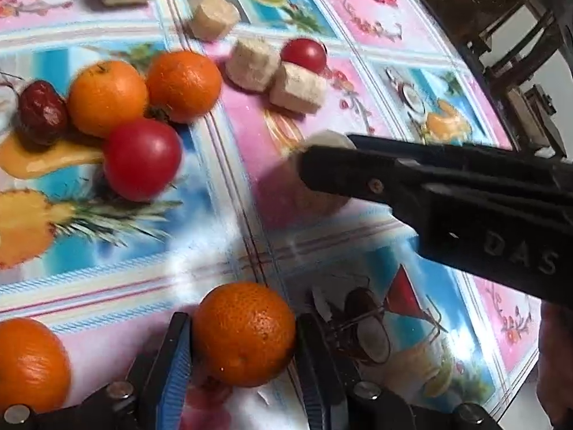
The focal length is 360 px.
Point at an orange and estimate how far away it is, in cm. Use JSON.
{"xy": [242, 323], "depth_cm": 10.3}
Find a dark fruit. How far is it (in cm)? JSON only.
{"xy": [40, 106], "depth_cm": 12.3}
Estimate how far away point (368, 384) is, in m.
0.079
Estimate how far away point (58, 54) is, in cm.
15.4
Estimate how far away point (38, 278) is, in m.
0.120
